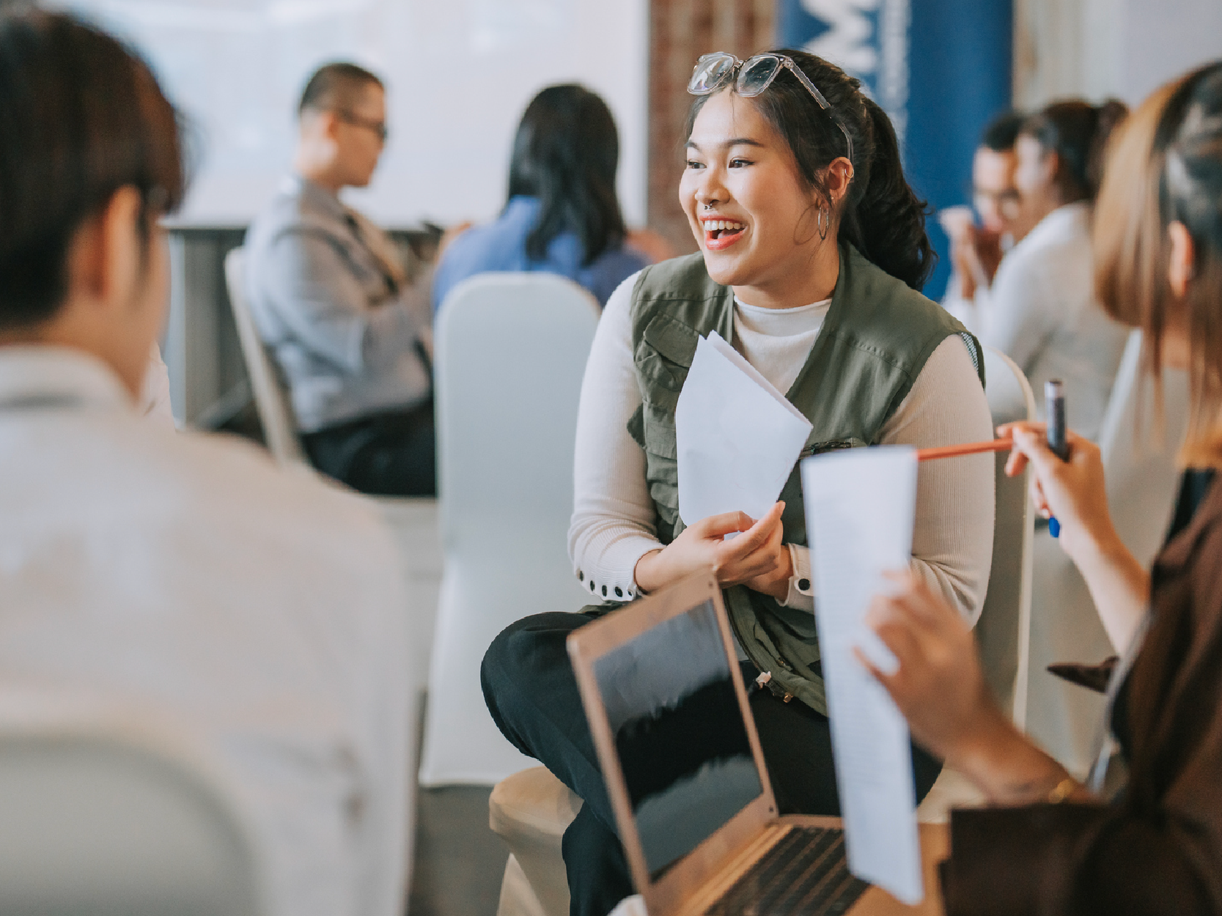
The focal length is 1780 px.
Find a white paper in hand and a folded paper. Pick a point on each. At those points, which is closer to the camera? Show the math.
White paper in hand: at (857, 699), depth ≈ 131.2 cm
Folded paper: at (734, 436), depth ≈ 173.6 cm
Depths: 131.2 < 173.6
Answer: white paper in hand
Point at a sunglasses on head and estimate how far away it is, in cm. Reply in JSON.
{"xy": [754, 80], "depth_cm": 183.6}
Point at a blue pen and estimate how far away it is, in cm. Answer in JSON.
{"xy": [1056, 431], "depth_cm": 141.7}
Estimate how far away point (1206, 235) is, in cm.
133.9
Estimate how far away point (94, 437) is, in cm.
119.5
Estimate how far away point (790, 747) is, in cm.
170.4
